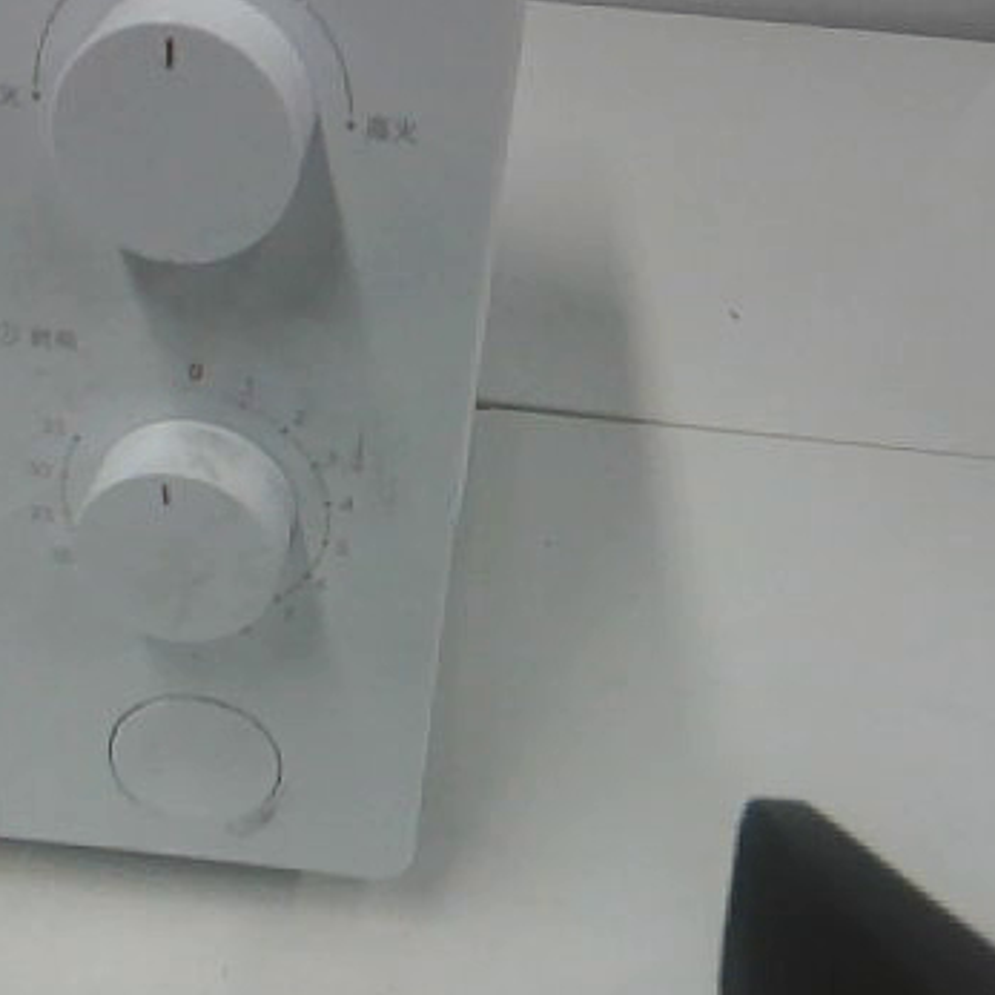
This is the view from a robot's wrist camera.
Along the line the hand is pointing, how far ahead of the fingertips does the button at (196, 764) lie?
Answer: roughly 15.6 centimeters
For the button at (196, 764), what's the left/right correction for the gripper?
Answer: left by 2.9 centimeters
